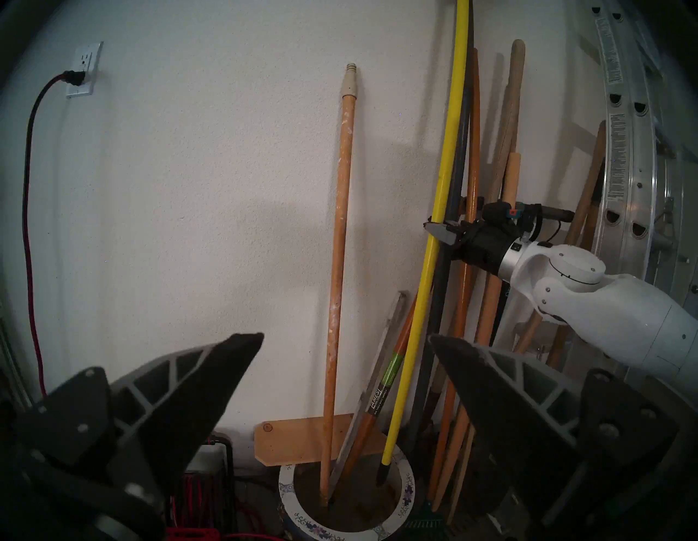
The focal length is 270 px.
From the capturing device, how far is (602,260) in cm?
54.9

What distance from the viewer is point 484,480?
0.803 metres

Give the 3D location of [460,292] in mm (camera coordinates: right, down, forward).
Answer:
(258, 52, 592)

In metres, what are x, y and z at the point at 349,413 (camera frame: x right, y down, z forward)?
(0.010, 0.462, 0.821)

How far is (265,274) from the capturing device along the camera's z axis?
0.593 metres

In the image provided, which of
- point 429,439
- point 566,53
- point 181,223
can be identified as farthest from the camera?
point 429,439

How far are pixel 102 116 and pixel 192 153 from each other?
0.652 feet

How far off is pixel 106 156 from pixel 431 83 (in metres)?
0.687

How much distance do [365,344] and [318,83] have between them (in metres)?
0.639

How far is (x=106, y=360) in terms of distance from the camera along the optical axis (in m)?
0.557

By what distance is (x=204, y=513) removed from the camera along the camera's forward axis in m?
0.588

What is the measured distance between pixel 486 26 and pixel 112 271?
1.025 metres

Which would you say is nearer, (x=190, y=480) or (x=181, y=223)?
(x=181, y=223)

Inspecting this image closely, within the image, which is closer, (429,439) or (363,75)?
(363,75)

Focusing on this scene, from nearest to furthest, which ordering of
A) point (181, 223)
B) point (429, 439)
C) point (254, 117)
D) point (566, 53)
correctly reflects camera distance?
point (254, 117), point (181, 223), point (566, 53), point (429, 439)

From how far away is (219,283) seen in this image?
1.878ft

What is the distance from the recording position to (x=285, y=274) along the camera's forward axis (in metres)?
0.605

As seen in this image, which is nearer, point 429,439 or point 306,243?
point 306,243

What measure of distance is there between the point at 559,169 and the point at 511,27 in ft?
1.417

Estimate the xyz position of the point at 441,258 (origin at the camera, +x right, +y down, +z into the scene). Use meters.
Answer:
(0.218, -0.025, 0.599)

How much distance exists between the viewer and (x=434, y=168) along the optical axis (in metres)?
0.609

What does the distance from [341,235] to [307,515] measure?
2.160 ft

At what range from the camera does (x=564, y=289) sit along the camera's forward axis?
11.87 inches
